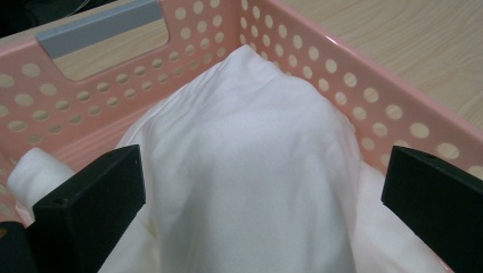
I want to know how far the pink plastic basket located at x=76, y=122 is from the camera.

190 mm

